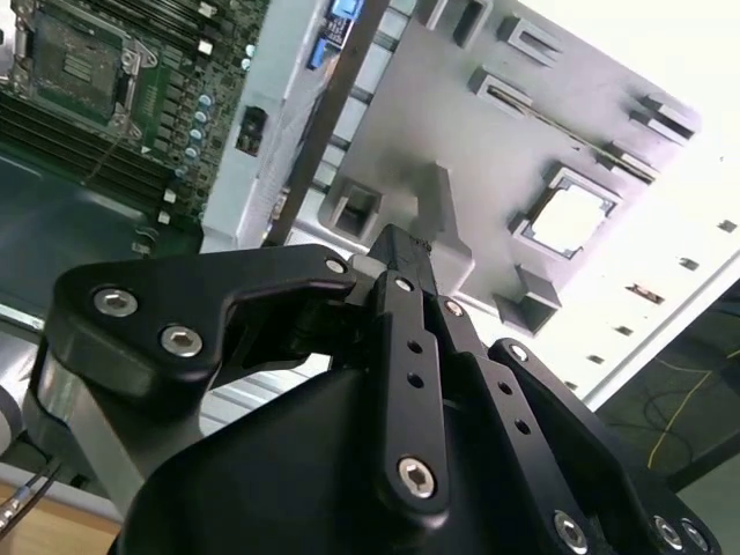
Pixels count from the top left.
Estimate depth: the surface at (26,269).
0.279 m
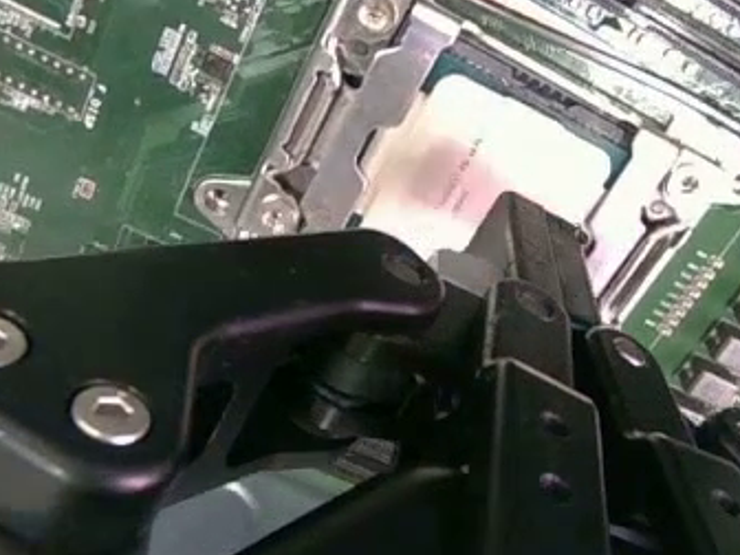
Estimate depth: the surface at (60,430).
0.071 m
